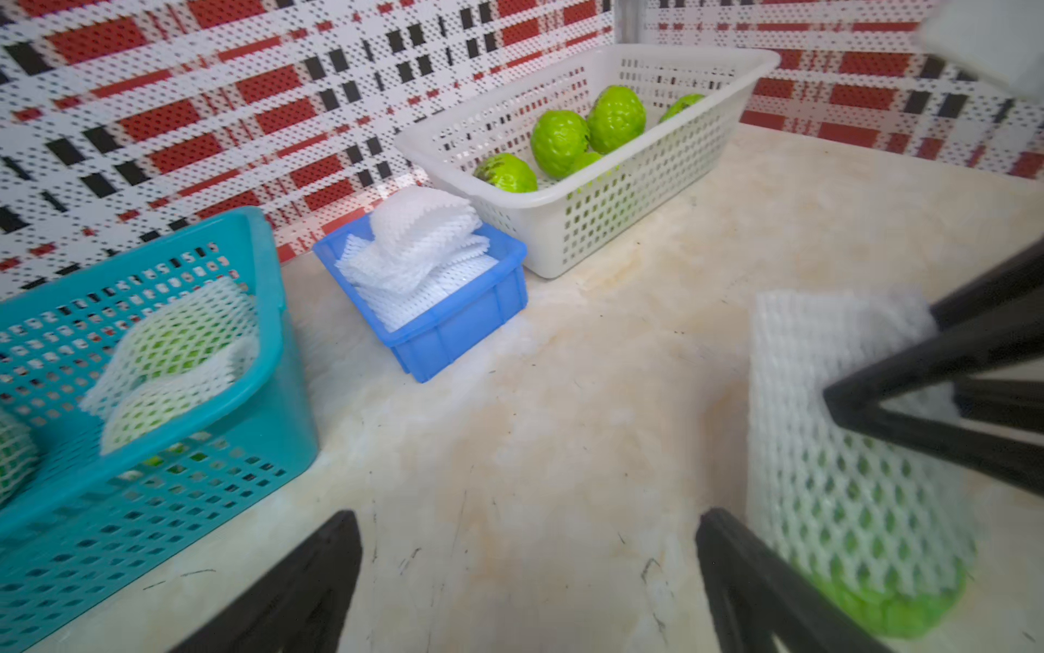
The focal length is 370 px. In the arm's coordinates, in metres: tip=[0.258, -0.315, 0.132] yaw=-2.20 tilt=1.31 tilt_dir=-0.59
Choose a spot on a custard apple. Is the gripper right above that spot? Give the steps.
Custard apple: at (893, 608)
Going straight down, the gripper lands at: (572, 634)
Offset right in the picture ~ 0.113 m
Offset up in the picture ~ -0.007 m (as if seen from straight overhead; perspective puts the point's pixel above the landing spot)
Picture right, in the arm's axes = (cos(yaw), sin(yaw)) = (cos(-2.20), sin(-2.20)) = (-0.589, -0.808)
Picture up, in the arm's axes = (-sin(yaw), cos(yaw)) = (0.808, -0.589)
Move = offset right * picture right + offset up * picture up = 0.113 * (-0.589, -0.808) + (-0.007) * (0.808, -0.589) = (-0.072, -0.087) m
Goal = tip + move = (0.258, -0.315) + (-0.072, -0.087) = (0.186, -0.402) m
Length of the move = sqrt((-0.072)**2 + (-0.087)**2) = 0.113 m
Lined up (within 0.02 m)? 0.113 >= 0.02, so no
